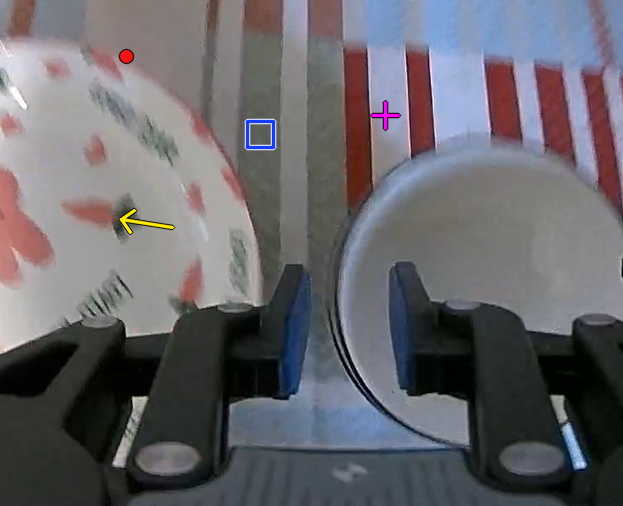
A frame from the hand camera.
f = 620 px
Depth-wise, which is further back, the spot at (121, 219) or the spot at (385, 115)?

The spot at (385, 115)

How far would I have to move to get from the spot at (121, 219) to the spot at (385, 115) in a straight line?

145 millimetres

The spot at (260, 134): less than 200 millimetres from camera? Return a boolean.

False

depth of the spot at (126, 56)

300 millimetres

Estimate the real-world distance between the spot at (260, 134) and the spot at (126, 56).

82 millimetres

